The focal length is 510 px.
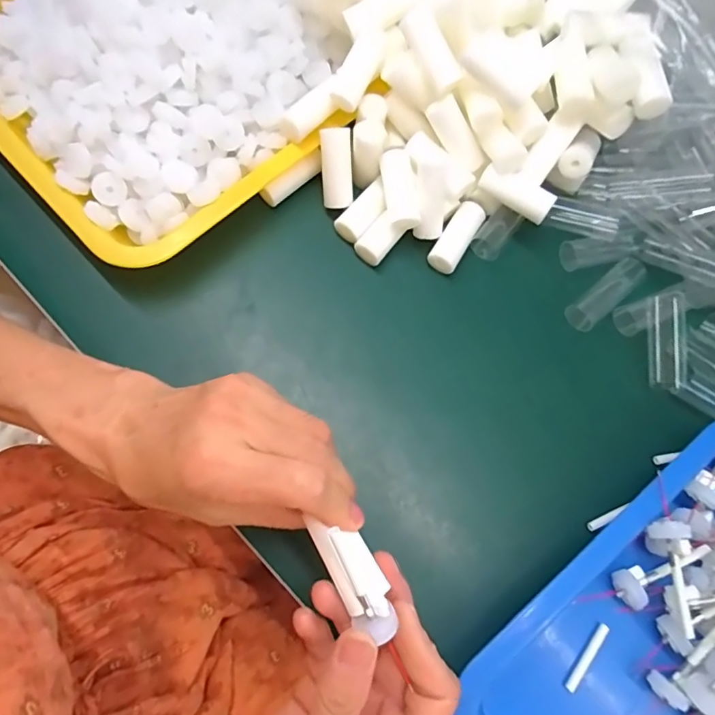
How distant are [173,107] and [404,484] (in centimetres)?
28.4

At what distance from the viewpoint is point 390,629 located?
0.223 metres

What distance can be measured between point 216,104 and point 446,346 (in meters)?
0.218

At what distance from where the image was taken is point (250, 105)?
33.9 cm

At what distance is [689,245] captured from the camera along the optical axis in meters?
0.346

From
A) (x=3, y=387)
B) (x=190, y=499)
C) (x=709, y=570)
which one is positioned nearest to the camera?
(x=190, y=499)

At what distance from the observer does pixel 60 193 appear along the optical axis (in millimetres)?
322

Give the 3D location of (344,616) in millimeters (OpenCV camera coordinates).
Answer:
(-6, 117, 230)

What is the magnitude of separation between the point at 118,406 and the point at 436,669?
0.632 feet

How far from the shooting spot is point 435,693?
0.729 ft

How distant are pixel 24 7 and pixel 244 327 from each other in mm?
277

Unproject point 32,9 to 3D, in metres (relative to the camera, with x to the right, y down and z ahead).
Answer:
(-0.226, -0.242, 0.354)

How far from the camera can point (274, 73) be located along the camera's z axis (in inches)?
13.62

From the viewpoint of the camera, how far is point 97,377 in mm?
262

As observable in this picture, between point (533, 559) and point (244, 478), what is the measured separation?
194 millimetres

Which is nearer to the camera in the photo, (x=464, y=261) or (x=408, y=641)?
(x=408, y=641)

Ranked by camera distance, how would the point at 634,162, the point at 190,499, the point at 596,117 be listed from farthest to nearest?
the point at 634,162 > the point at 596,117 > the point at 190,499

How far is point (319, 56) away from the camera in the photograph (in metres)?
0.368

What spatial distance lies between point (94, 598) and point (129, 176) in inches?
11.20

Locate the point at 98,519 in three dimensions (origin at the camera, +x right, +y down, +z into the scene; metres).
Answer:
(-0.211, 0.131, 0.413)

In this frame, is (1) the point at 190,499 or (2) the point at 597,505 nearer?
(1) the point at 190,499

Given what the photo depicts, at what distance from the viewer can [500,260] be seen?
35.8cm

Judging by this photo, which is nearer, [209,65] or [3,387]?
[3,387]
